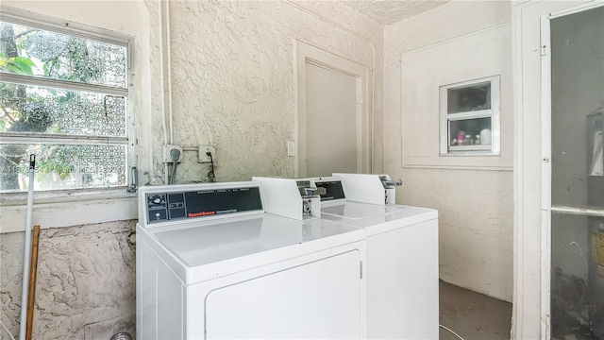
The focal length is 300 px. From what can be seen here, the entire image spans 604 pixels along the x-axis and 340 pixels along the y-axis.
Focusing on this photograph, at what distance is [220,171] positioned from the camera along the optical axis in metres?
1.95

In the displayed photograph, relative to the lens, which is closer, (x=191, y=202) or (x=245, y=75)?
(x=191, y=202)

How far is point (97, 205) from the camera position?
58.4 inches

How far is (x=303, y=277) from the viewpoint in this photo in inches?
40.8

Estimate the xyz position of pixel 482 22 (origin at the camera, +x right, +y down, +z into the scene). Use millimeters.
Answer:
(1516, -1239, 2504)

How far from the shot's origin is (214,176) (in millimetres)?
1912

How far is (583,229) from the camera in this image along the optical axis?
169 cm

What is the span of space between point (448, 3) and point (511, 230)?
6.73 feet

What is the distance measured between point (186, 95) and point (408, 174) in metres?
2.20

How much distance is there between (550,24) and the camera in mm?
1728

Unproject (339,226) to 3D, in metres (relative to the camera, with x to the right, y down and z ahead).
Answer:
(0.16, 0.24, 1.30)

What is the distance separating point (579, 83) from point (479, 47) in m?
1.01

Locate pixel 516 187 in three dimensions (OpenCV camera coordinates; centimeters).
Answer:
(135, 11, 187)

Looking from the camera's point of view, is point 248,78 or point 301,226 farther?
point 248,78

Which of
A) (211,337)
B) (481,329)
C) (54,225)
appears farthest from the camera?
(481,329)

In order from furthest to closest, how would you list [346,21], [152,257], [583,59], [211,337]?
[346,21], [583,59], [152,257], [211,337]

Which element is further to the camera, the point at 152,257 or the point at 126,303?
the point at 126,303

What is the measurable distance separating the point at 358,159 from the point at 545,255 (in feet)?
5.22

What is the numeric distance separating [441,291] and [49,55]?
3207 mm

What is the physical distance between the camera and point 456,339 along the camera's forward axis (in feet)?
6.56

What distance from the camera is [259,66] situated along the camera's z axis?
84.0 inches

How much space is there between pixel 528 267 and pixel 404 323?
0.98 metres

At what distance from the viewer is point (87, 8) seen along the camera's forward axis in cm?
150
